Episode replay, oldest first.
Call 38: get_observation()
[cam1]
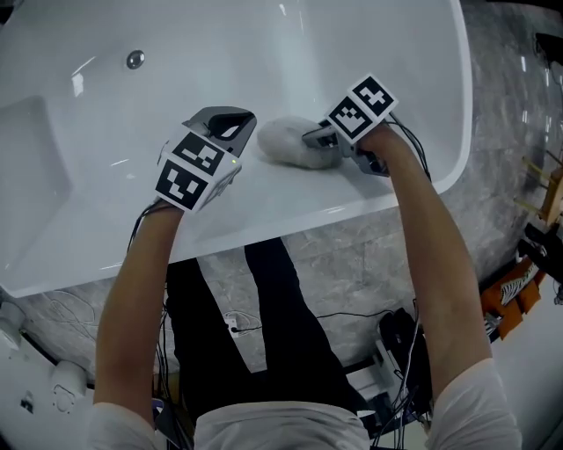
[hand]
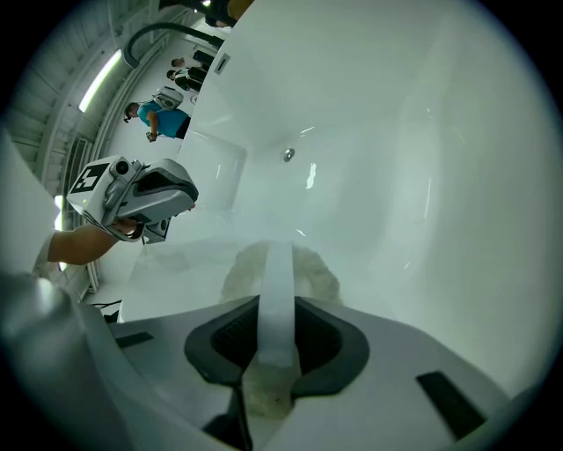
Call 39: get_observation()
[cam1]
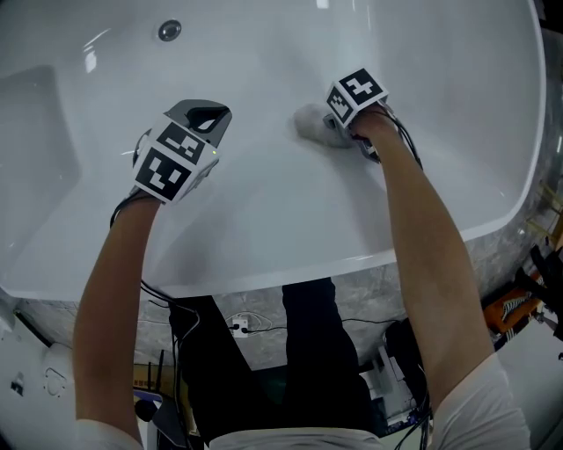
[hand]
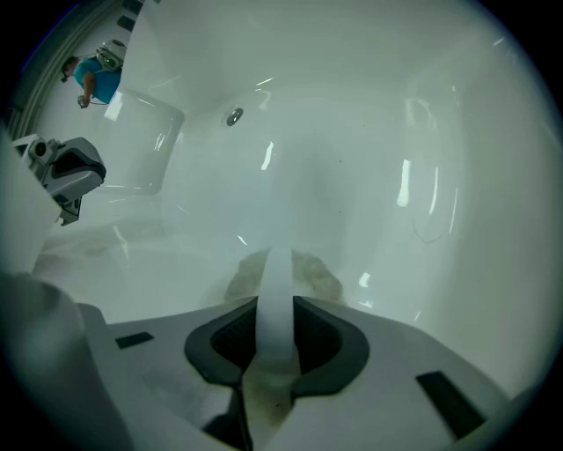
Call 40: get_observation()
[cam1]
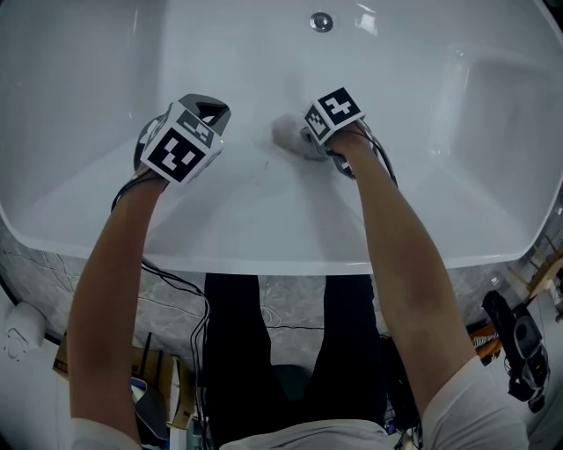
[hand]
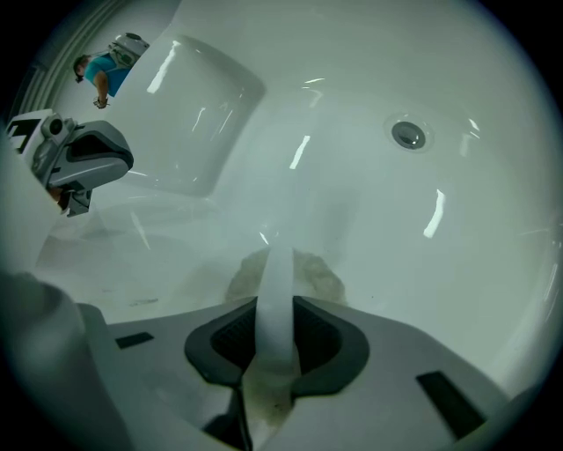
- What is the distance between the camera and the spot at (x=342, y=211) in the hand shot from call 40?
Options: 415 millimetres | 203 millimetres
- 203 millimetres
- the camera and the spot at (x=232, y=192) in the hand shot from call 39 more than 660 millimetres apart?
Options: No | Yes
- No
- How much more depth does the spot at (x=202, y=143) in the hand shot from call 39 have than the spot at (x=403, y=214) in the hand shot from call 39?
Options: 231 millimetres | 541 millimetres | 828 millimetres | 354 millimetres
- 231 millimetres
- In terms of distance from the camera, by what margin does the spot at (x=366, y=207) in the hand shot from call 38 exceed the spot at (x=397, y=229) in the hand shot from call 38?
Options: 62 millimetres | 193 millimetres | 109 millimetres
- 62 millimetres
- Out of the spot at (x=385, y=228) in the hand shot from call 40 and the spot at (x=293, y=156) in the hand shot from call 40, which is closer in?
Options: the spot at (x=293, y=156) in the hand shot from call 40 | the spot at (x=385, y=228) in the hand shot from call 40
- the spot at (x=385, y=228) in the hand shot from call 40
